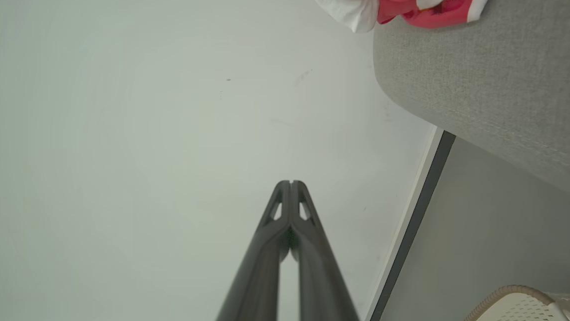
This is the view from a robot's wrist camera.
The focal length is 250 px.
I'm wondering how far the spot at pixel <249, 72> is from the spot at pixel <32, 194>. Give it in centimetres. No need to be exact. Number only. -> 69
What's the camera depth reading for the spot at pixel <132, 129>? Give it in centimetres. No need to be exact. Number only. -> 60
the camera and the spot at pixel <192, 236> more than 40 cm apart? Write 1 for yes and 0 for no. -> 1
Need depth of the spot at pixel <32, 194> from the camera. Give it in centimetres. No need to be exact. Number only. -> 66
